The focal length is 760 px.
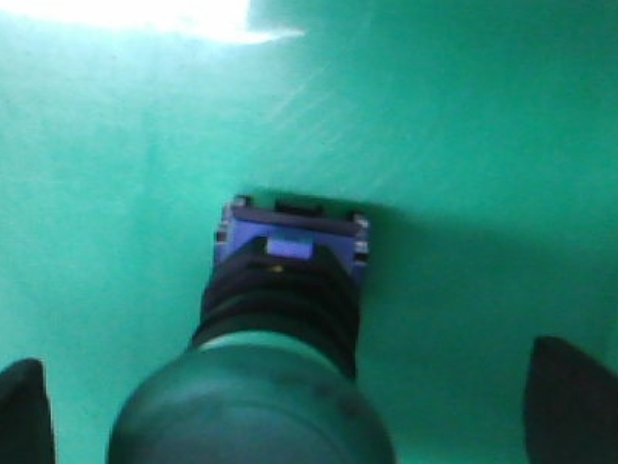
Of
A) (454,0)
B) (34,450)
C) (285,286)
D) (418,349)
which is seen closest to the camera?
(34,450)

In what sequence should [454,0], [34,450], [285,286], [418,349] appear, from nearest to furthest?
[34,450]
[285,286]
[454,0]
[418,349]

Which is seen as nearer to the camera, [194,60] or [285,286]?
[285,286]

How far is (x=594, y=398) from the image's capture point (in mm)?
96

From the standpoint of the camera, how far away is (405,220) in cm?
17.2

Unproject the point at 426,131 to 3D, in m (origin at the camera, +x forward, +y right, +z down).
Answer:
(0.166, 0.026, -0.022)

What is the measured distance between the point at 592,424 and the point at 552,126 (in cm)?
8.5

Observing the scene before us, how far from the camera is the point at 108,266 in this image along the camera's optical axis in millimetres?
178

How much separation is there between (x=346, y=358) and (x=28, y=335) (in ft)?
0.309

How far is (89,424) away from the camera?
0.188m

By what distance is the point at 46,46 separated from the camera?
164mm

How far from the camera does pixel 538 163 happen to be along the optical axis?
16.7 cm

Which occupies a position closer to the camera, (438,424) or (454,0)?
(454,0)

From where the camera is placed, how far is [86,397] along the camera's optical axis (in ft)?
0.612

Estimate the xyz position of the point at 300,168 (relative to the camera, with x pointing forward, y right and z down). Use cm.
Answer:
(16.9, -0.2, -1.4)

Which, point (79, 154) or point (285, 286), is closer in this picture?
point (285, 286)

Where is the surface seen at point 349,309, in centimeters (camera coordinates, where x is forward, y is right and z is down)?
(14.2, 0.8, 1.4)

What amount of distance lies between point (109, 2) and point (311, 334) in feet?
0.293

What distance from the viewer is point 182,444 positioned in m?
0.100

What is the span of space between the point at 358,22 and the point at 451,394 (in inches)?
3.50

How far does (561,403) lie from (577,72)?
0.084 m

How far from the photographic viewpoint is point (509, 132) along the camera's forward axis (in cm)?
16.6

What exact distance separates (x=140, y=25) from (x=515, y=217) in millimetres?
93
